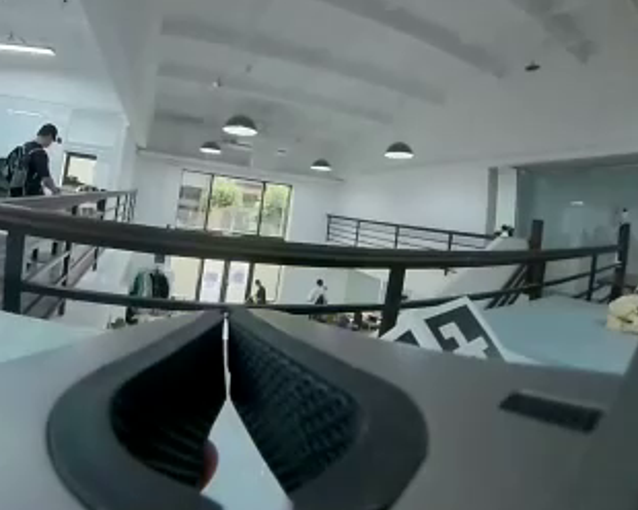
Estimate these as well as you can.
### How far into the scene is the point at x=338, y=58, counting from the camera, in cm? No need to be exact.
426cm or so.

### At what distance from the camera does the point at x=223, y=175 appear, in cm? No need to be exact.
I'd estimate 579cm.

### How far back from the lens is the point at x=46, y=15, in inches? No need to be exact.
Looks like 88in.

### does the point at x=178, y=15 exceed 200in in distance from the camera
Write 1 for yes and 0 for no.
0

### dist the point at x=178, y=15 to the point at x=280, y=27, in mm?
About 1441mm, straight-line.

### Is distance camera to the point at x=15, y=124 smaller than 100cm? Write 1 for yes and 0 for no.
0

